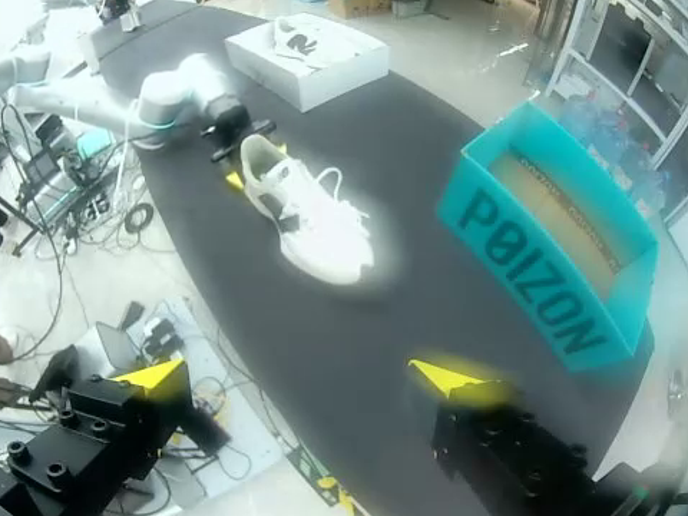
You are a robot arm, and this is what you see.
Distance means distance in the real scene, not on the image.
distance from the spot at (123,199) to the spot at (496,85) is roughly 295 centimeters
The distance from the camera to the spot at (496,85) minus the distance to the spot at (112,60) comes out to 113 centimeters.
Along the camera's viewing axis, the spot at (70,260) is 128 centimeters out.
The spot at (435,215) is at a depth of 53 centimeters.
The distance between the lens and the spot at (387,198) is 54 centimeters.
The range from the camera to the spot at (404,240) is 50 centimeters.
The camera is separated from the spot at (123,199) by 146 centimeters.
